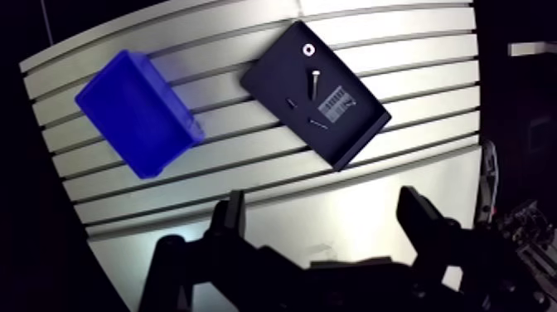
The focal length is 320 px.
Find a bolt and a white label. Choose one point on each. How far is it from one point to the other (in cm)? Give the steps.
Bolt: pixel (315, 81), depth ≈ 45.2 cm
White label: pixel (335, 104), depth ≈ 47.9 cm
Offset in the image plane ≈ 4.5 cm
Depth offset = 47.9 - 45.2 = 2.7 cm
Distance = √(offset in the image plane² + depth offset²) = √(4.5² + 2.7²) = 5.2 cm
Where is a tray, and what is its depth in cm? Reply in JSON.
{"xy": [352, 137], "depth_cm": 50.1}
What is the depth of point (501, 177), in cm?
171.0
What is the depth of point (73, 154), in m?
0.474
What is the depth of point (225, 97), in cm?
46.8
